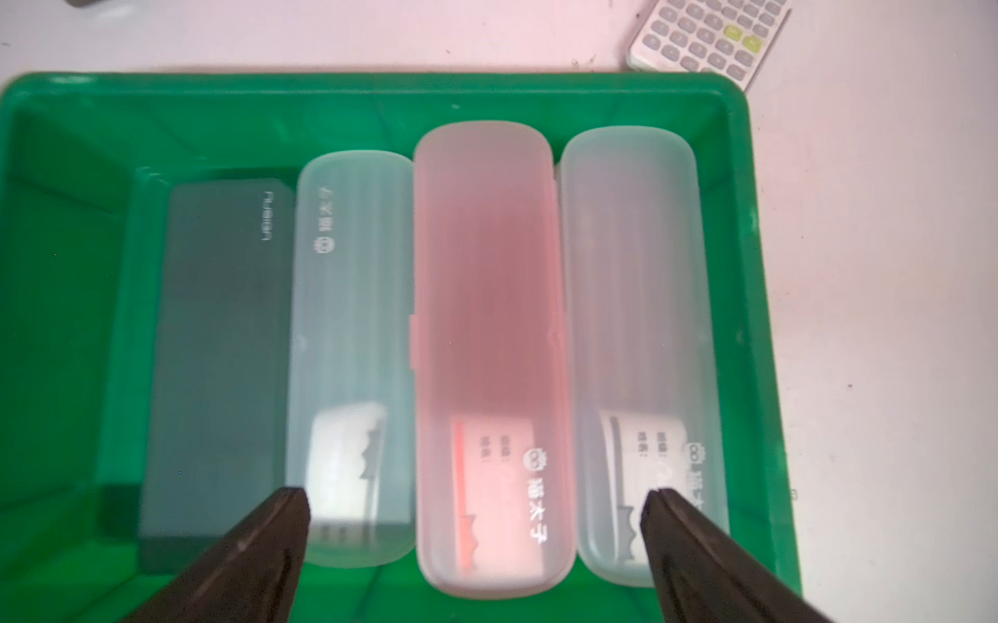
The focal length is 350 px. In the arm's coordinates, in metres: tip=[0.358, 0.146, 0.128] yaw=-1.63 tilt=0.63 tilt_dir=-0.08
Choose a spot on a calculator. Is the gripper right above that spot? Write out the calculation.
Calculator: pixel (706, 37)
Going straight down, the gripper lands at: (487, 452)
Gap right in the image ≈ 0.148 m
Gap up in the image ≈ 0.246 m
Image right, in the arm's axes = (cos(yaw), sin(yaw)) = (cos(-1.63), sin(-1.63)) = (-0.059, -0.998)
Image up, in the arm's axes = (-sin(yaw), cos(yaw)) = (0.998, -0.059)
Move = gap right × image right + gap up × image up = 0.148 × (-0.059, -0.998) + 0.246 × (0.998, -0.059) = (0.237, -0.162) m
Target = tip + move = (0.358, 0.146) + (0.237, -0.162) = (0.595, -0.016) m
Distance to move = √(0.237² + (-0.162)²) = 0.287 m
Lined up (within 0.02 m)? 0.287 ≥ 0.02, so no
